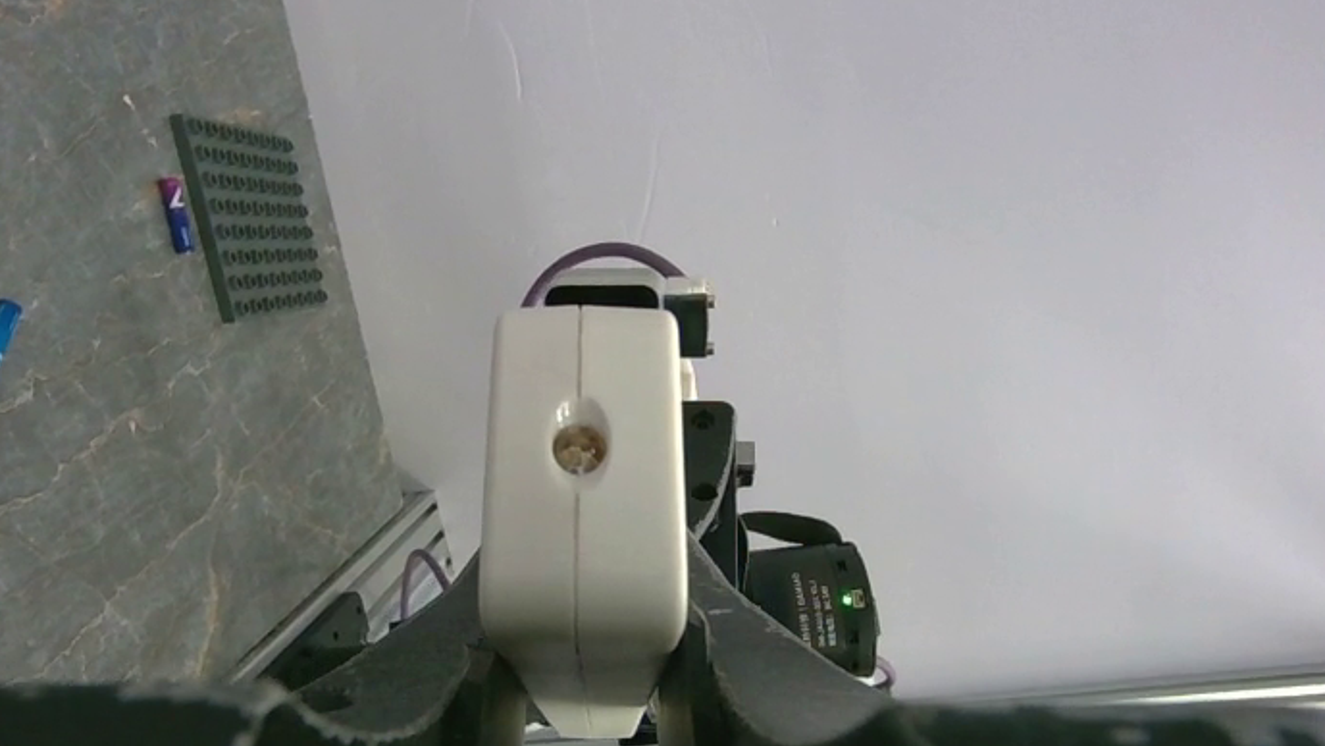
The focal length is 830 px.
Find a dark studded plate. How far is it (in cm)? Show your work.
Position in the image: (247, 205)
Edge pixels: (230, 126), (274, 310)
Size in pixels = sqrt((274 - 230)**2 + (310 - 126)**2) = 189 px
Real size ~ 12.3 cm
Depth = focal length * real size / size in pixels = 830 * 12.3 / 189 = 54.0 cm
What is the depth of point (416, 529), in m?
0.777
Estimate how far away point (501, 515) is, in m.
0.078
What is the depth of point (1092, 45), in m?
0.655
